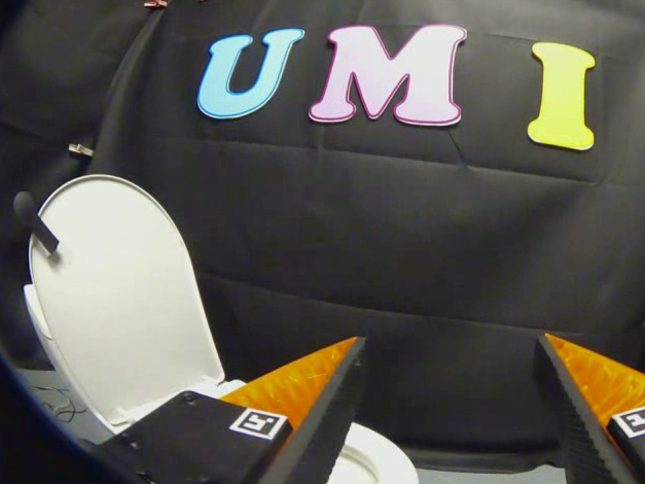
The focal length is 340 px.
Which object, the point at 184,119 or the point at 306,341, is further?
the point at 184,119

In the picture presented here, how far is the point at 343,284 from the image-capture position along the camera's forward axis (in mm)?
726

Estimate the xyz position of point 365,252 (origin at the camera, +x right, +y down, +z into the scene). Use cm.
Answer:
(9.0, 2.6, 70.5)

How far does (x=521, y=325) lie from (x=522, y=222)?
251mm

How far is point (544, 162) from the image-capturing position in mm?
557

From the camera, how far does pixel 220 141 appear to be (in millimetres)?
856

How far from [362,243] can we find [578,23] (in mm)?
851

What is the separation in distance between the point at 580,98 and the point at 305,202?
0.687 metres

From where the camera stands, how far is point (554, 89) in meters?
0.536

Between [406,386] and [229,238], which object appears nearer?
[406,386]

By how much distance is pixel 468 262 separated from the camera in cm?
62.5

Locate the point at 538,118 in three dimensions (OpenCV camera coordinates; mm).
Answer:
(439, -301, 557)

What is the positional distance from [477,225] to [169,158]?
89.6 centimetres

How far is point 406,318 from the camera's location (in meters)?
0.676

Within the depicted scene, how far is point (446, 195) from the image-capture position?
63.8 centimetres

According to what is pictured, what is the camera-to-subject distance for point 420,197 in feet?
2.163
